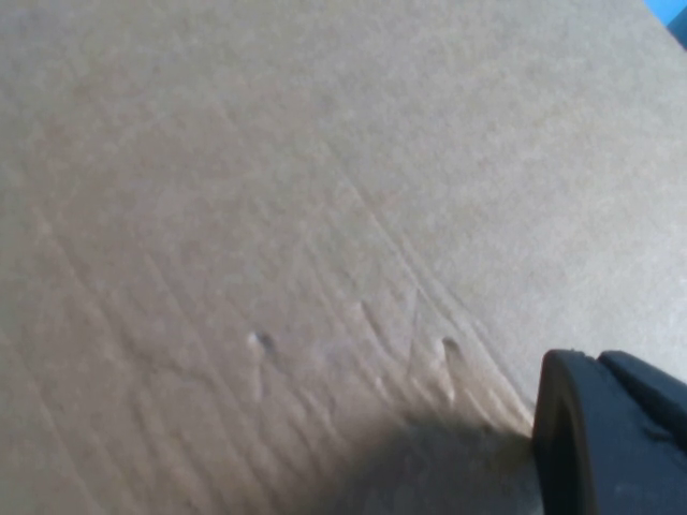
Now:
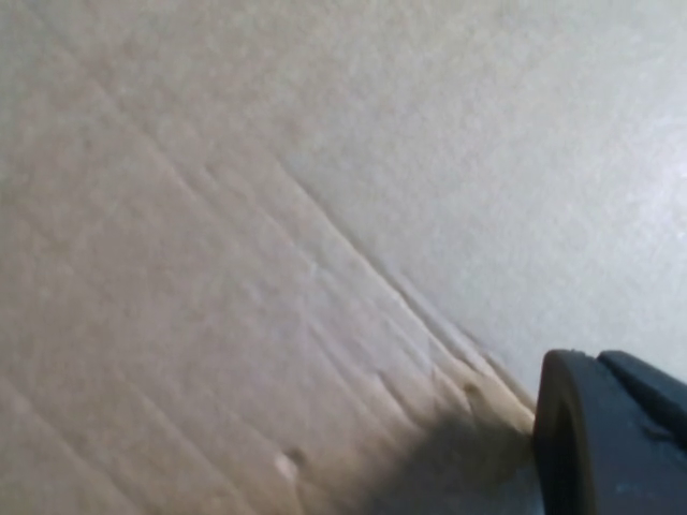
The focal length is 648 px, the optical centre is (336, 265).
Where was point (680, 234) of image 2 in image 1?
out of view
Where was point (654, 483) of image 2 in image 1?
on the gripper
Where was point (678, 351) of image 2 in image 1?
out of view
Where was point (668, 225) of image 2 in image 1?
out of view
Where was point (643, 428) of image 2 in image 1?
on the gripper
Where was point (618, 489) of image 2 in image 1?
on the gripper
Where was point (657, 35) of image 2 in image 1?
out of view
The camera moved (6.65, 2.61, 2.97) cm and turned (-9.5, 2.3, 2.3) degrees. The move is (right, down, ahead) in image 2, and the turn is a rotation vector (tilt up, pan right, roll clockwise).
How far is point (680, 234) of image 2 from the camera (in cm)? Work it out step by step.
Match in image 1: out of view, so can't triangulate
Depth by eye ≈ 13.8 cm
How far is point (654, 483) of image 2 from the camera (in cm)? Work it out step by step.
Match in image 1: it moves with the camera, so can't triangulate
Depth by eye ≈ 7.3 cm
